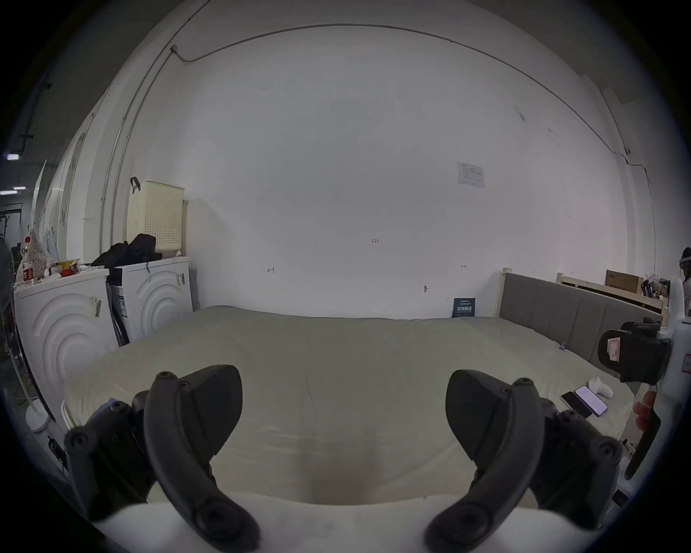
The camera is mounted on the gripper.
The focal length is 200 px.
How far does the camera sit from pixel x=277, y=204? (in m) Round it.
1.17 m

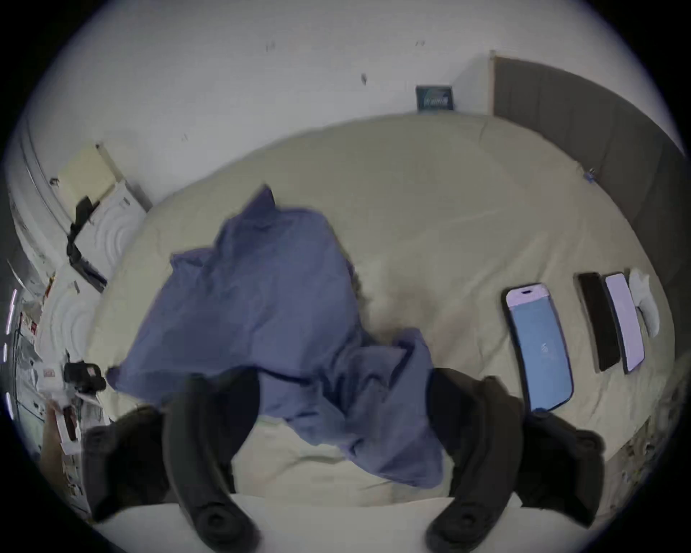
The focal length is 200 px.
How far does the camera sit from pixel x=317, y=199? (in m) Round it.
0.36 m

